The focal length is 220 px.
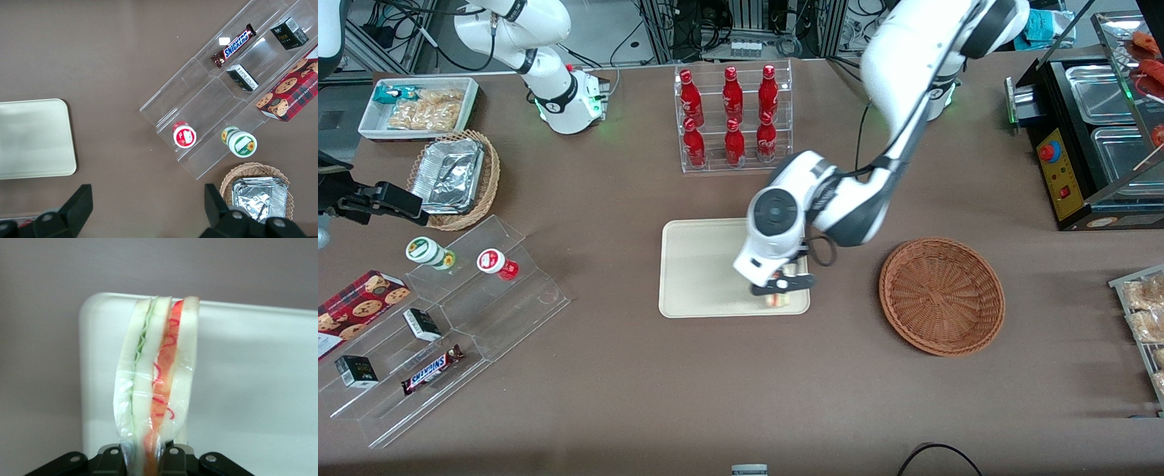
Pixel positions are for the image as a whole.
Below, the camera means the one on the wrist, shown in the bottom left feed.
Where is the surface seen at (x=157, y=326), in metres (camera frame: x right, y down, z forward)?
(0.000, -0.019, 0.139)

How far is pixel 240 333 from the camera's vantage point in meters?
0.264

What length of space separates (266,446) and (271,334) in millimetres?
158

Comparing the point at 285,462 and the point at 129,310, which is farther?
the point at 285,462

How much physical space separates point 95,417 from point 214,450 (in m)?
0.176

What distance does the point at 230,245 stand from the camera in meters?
0.244

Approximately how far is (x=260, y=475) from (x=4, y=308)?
41.8 centimetres

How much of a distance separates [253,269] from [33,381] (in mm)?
315

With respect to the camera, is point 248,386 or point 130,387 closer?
point 130,387

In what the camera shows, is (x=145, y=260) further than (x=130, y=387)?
Yes

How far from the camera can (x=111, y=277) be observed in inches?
10.42

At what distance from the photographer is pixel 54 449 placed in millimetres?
332

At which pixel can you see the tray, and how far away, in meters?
(268,395), 0.280 meters

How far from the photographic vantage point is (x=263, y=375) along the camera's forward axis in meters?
0.274

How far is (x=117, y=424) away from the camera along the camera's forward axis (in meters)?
0.125

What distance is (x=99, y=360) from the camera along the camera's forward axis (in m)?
0.288

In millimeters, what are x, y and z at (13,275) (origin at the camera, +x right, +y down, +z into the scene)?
(-176, -98, 275)

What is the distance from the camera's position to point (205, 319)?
26.4 centimetres

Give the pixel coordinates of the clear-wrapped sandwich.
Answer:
(157, 389)
